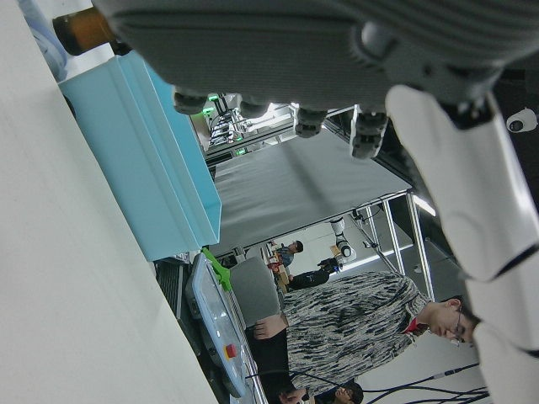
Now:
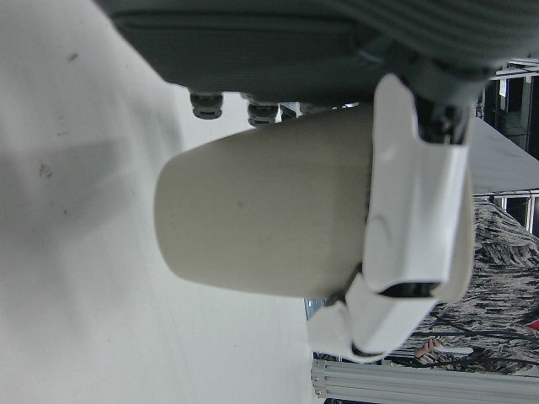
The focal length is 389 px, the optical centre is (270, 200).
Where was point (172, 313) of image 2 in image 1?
out of view
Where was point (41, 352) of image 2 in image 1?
out of view
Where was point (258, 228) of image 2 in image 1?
out of view
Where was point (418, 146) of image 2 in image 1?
moved
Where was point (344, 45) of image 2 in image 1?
on the gripper
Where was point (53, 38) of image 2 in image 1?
out of view
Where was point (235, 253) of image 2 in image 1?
out of view
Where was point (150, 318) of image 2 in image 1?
out of view
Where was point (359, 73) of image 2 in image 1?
on the gripper
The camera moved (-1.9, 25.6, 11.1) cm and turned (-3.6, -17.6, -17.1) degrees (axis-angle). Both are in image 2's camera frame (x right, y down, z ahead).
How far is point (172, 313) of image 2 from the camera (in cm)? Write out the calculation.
Match in image 1: out of view, so can't triangulate
Depth ≈ 28.8 cm
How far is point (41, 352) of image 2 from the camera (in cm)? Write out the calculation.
Match in image 1: out of view, so can't triangulate
Depth ≈ 18.0 cm
